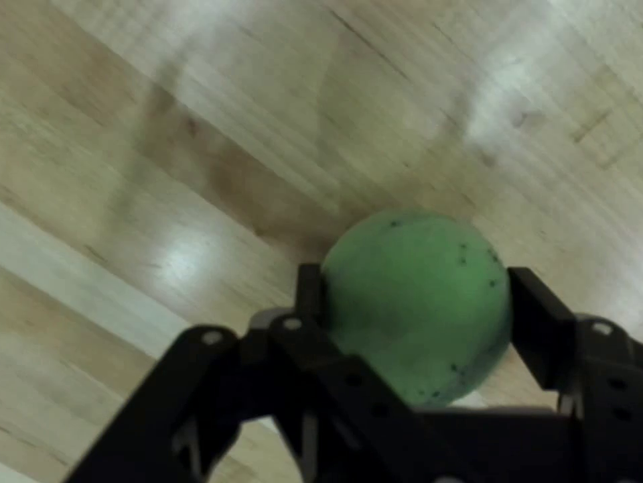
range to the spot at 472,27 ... 169 mm
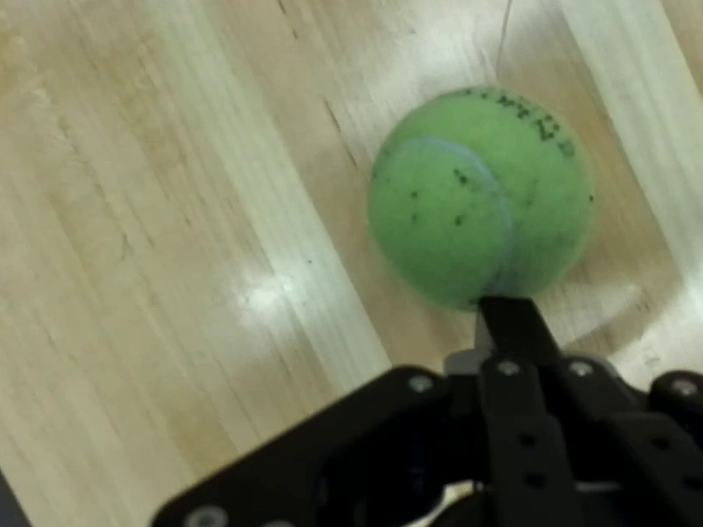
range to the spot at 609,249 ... 206 mm
